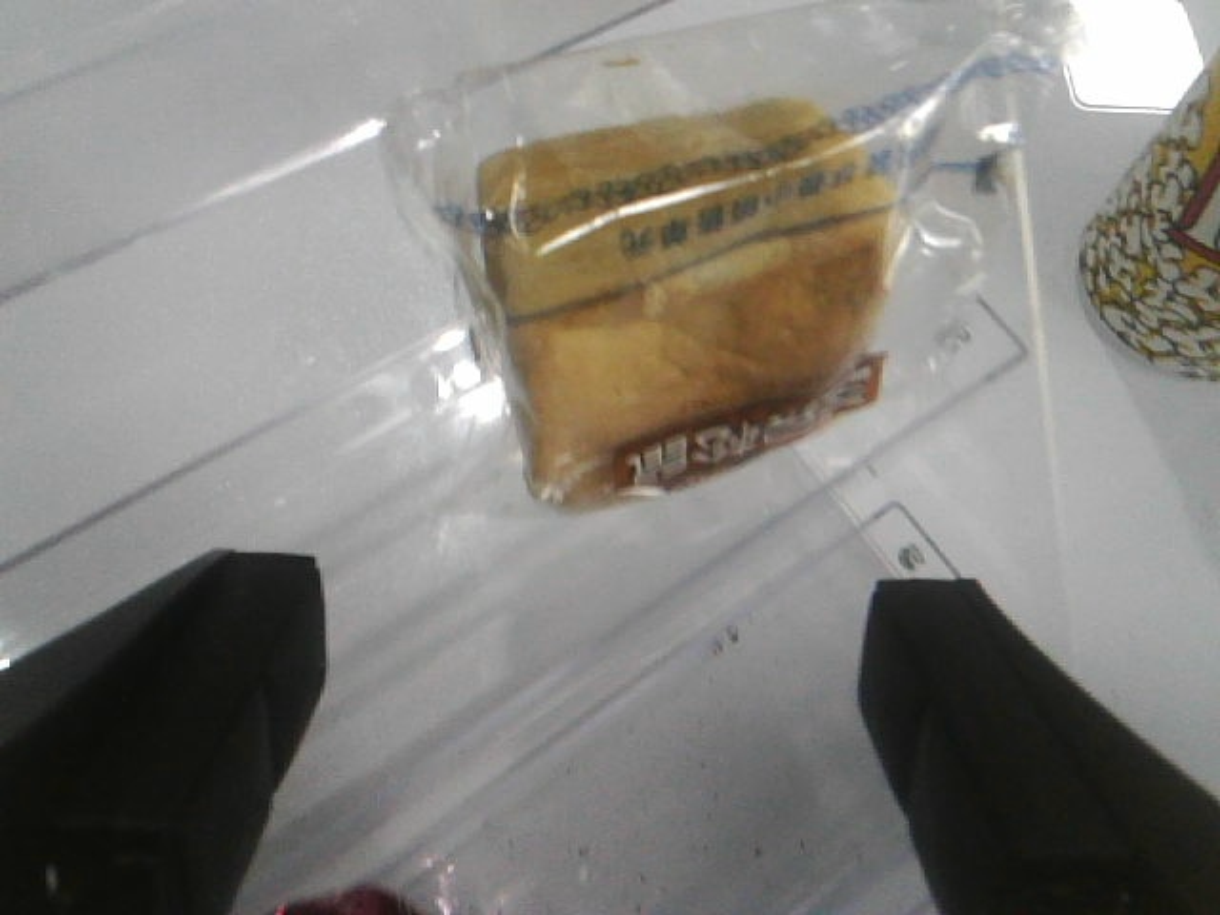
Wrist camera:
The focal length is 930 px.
To pick up the bread at (x=689, y=265), how wide is it across?

74 millimetres

